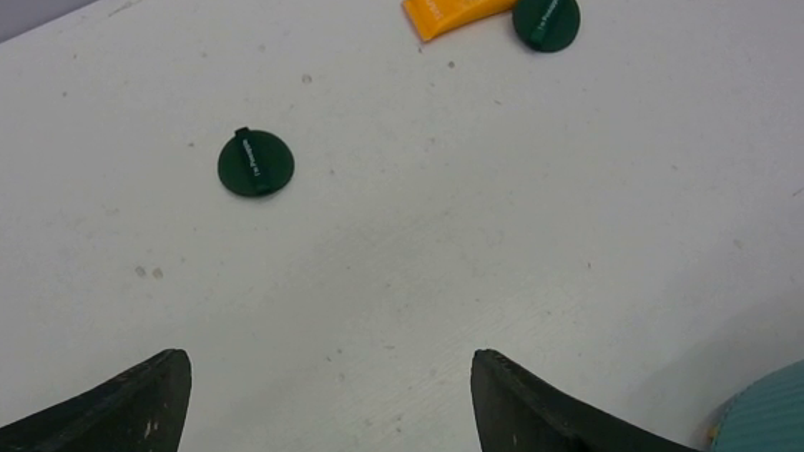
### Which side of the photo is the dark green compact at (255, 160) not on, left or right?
Right

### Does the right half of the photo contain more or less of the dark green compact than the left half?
Less

